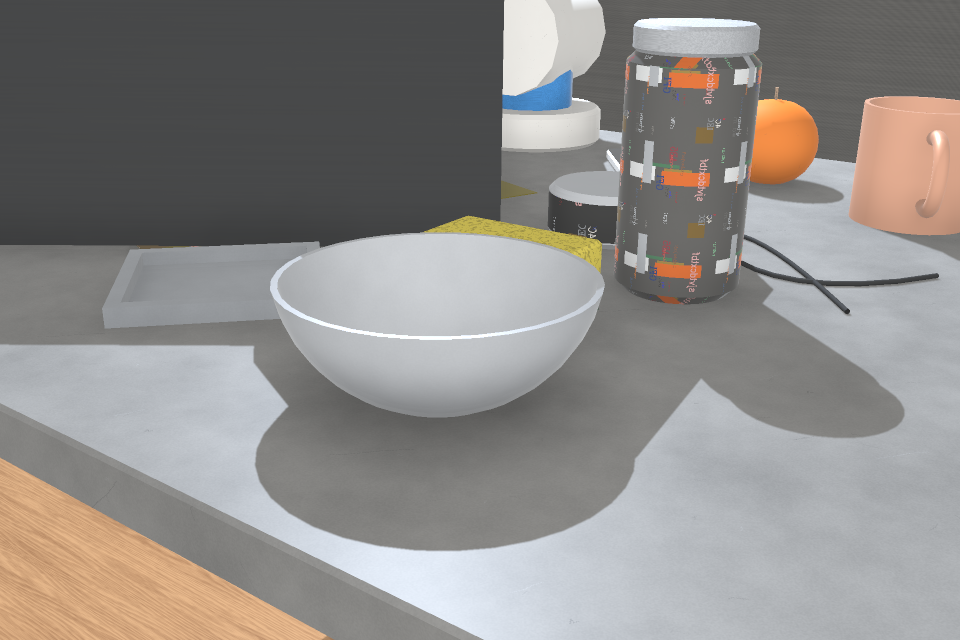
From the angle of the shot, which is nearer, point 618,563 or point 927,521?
point 618,563

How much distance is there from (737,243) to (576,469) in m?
0.22

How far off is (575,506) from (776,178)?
0.53m

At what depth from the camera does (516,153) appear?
0.94 metres

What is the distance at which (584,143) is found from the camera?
96.6cm

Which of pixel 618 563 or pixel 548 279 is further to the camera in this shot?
pixel 548 279

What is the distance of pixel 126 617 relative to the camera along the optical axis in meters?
1.37

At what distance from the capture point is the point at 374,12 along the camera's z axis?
0.60 metres

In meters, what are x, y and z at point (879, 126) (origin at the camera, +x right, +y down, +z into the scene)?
(0.276, -0.134, 0.692)

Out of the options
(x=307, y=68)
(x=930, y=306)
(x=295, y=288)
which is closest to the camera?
(x=295, y=288)

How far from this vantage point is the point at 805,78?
1110 mm

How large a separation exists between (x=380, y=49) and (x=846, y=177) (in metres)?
0.46

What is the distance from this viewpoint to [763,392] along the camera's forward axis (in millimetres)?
451

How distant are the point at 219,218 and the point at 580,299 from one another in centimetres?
29.4

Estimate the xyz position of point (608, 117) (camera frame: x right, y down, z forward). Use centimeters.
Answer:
(16.3, -25.6, 127.0)

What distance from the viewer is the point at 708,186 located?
0.53m

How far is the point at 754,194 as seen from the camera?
2.630ft
